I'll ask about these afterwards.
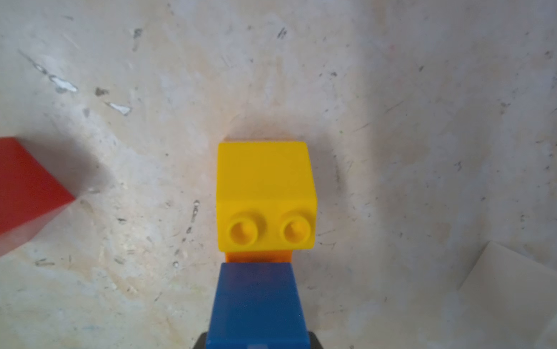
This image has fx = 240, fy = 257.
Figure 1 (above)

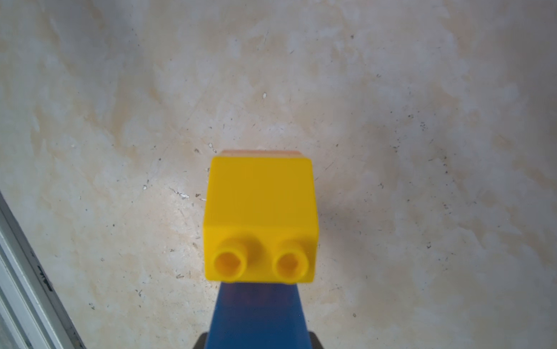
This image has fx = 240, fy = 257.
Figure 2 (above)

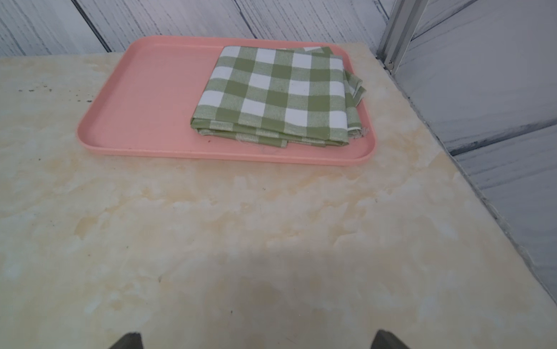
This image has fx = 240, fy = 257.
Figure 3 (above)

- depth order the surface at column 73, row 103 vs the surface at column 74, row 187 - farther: surface at column 73, row 103
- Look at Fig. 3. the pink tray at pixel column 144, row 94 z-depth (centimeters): 27.3
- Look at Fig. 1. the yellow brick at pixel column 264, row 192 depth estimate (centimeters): 7.6
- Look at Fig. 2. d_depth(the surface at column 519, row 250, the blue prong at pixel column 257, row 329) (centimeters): 12.4
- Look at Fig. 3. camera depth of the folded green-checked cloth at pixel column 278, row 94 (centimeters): 27.1
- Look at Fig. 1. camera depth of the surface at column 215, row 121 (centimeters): 10.3
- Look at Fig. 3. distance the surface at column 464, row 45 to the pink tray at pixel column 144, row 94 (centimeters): 39.6
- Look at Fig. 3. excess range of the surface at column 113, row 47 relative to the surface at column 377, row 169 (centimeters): 9.3
